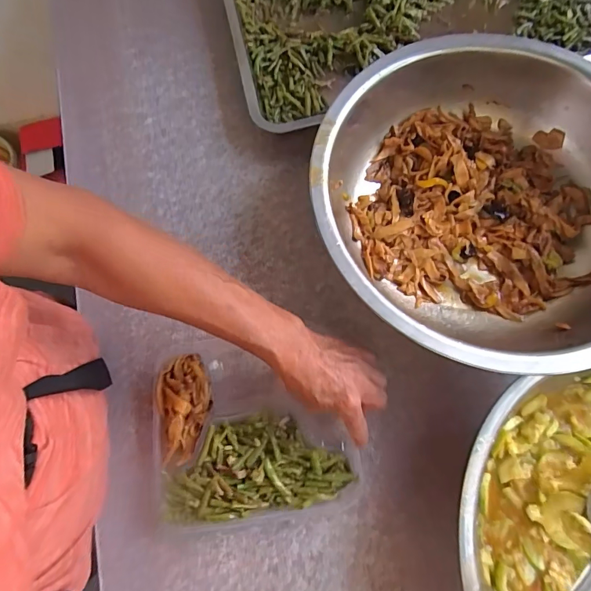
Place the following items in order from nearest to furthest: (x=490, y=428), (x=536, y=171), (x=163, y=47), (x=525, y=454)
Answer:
(x=490, y=428) → (x=525, y=454) → (x=536, y=171) → (x=163, y=47)

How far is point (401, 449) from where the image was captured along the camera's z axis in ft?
1.583

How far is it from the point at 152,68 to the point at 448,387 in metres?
0.625

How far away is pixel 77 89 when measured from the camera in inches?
24.94

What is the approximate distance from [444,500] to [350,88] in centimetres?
46.7

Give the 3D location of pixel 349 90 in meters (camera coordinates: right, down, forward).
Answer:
(0.063, -0.239, 0.448)

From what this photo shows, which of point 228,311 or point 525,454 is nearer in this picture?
point 228,311

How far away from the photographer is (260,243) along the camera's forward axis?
0.535m

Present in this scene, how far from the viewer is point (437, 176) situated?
52.4 centimetres

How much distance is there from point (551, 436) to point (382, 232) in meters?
0.282

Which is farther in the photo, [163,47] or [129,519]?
[163,47]

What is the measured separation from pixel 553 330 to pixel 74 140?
0.696m

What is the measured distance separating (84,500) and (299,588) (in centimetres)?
22.7

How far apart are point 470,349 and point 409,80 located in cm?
34.6

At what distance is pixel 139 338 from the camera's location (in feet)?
1.700

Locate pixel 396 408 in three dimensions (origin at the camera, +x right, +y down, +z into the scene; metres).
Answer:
(0.118, 0.125, 0.489)

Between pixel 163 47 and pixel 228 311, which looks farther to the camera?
pixel 163 47

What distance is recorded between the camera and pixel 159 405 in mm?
470

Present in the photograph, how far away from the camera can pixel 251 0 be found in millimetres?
620

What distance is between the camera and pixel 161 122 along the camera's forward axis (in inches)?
23.08

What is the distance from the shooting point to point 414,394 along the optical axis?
0.492 metres

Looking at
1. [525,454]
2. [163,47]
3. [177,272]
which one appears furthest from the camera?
[163,47]

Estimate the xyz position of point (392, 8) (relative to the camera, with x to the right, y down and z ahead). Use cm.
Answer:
(14.7, -43.4, 56.7)
